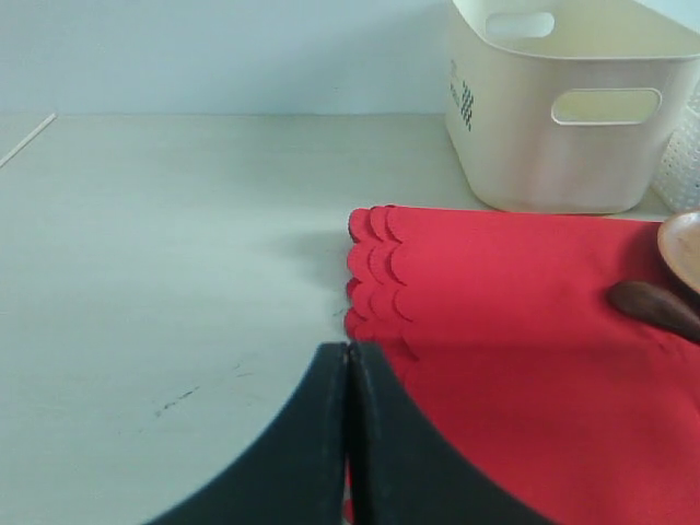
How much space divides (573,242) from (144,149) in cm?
44.3

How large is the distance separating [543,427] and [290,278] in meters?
0.202

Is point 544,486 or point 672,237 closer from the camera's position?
point 544,486

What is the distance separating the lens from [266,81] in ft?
2.108

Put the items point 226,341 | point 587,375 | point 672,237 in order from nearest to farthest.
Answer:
point 587,375
point 226,341
point 672,237

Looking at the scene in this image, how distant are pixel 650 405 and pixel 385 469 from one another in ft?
0.981

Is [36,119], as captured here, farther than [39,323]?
Yes

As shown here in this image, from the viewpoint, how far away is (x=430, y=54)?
62.3 cm

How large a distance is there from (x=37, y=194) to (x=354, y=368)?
1.678 feet

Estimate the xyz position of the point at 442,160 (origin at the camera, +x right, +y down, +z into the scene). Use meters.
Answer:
(0.099, -0.082, 0.564)

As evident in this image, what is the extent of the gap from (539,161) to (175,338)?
31.0 cm

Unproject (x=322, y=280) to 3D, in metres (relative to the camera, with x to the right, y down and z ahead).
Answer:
(-0.020, 0.032, 0.408)

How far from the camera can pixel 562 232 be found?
43.4 cm

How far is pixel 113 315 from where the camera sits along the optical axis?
0.380 metres

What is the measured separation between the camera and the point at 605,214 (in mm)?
477

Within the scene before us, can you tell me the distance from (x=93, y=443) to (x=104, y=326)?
9.3 centimetres

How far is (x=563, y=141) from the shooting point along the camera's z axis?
1.398 feet

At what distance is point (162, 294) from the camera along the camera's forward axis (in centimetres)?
39.7

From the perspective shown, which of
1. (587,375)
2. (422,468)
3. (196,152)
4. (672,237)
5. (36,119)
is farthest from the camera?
(36,119)

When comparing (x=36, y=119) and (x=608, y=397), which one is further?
(x=36, y=119)

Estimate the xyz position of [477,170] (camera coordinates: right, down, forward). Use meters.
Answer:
(0.117, -0.062, 0.488)

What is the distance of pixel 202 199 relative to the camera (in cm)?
50.6

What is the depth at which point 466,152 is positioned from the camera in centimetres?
51.0
